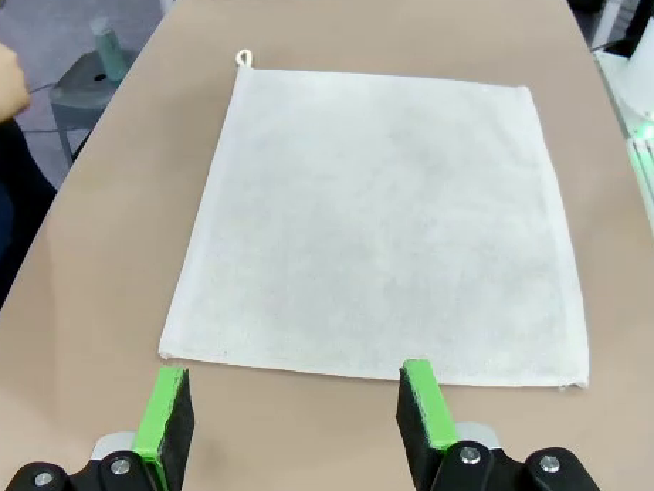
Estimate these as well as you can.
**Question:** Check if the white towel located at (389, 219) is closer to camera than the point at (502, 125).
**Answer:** Yes.

